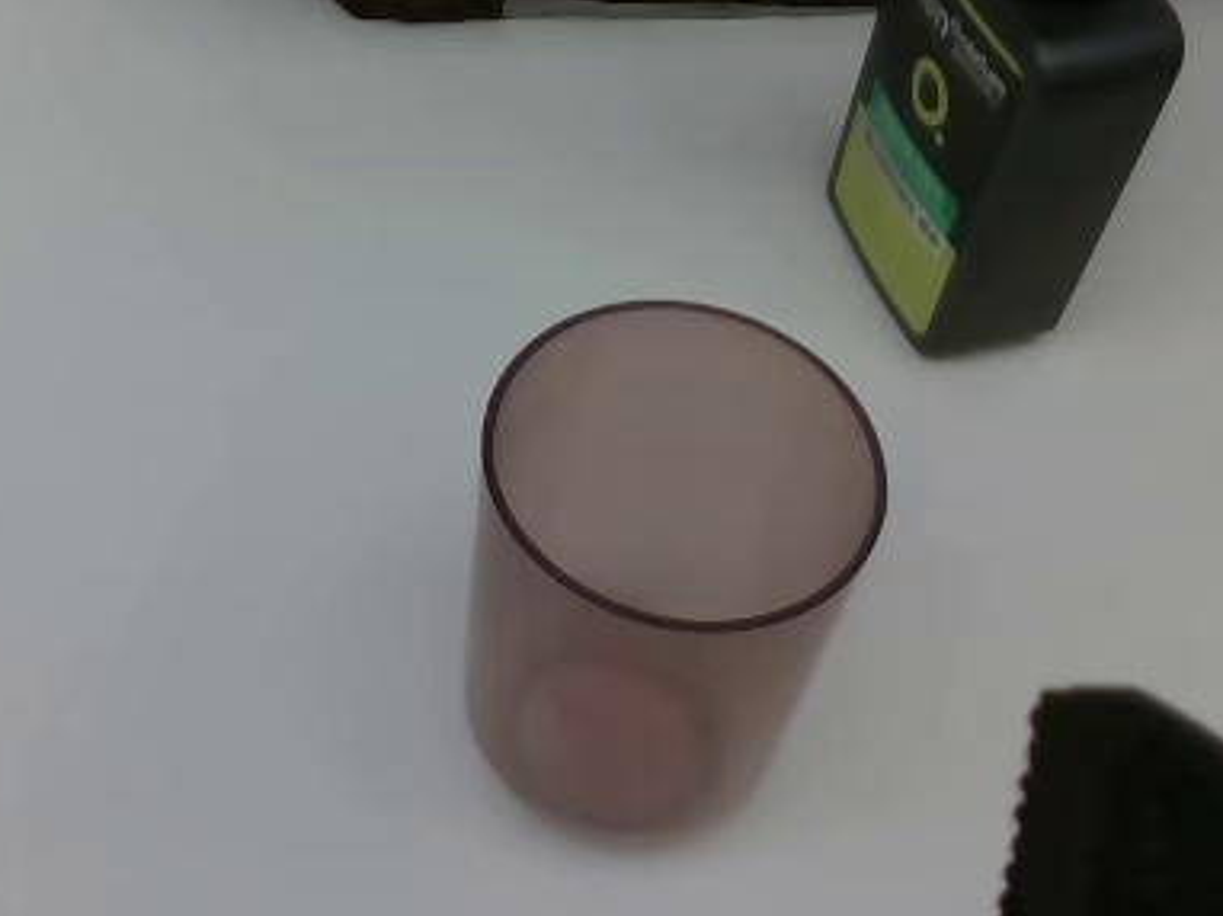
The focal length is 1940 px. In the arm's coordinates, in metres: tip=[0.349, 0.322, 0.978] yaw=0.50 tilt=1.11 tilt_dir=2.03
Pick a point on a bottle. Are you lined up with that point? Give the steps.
Bottle: at (1026, 56)
Spot straight below the gripper: below the picture
Error right in the picture ≈ 0.151 m
Error up in the picture ≈ 0.231 m
Picture right, in the arm's axes = (cos(yaw), sin(yaw)) = (cos(0.50), sin(0.50)) = (0.878, 0.479)
Picture up, in the arm's axes = (-sin(yaw), cos(yaw)) = (-0.479, 0.878)
Move = error right × picture right + error up × picture up = 0.151 × (0.878, 0.479) + 0.231 × (-0.479, 0.878) = (0.022, 0.275) m
Target = tip + move = (0.349, 0.322) + (0.022, 0.275) = (0.371, 0.597) m
Length of the move = √(0.022² + 0.275²) = 0.276 m
Lined up (within 0.02 m)? 0.276 ≥ 0.02, so no
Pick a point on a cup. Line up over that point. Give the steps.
Cup: at (683, 472)
Spot straight below the gripper: below the picture
Error right in the picture ≈ 0.085 m
Error up in the picture ≈ 0.160 m
Picture right, in the arm's axes = (cos(yaw), sin(yaw)) = (cos(0.50), sin(0.50)) = (0.878, 0.479)
Picture up, in the arm's axes = (-sin(yaw), cos(yaw)) = (-0.479, 0.878)
Move = error right × picture right + error up × picture up = 0.085 × (0.878, 0.479) + 0.160 × (-0.479, 0.878) = (-0.002, 0.181) m
Target = tip + move = (0.349, 0.322) + (-0.002, 0.181) = (0.347, 0.503) m
Length of the move = √((-0.002)² + 0.181²) = 0.181 m
Lined up before moving (within 0.02 m)? 0.181 ≥ 0.02, so no
